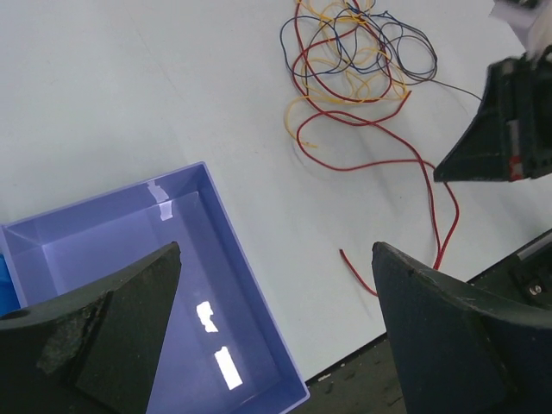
<question>In the direction the gripper is pointing, how far off is the purple bin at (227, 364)?</question>
<answer>1.1cm</answer>
<question>Tell me the sideways distance I'd have to cover to line up with the purple bin.
A. 4.9cm left
B. 4.9cm right</question>
<answer>A. 4.9cm left</answer>
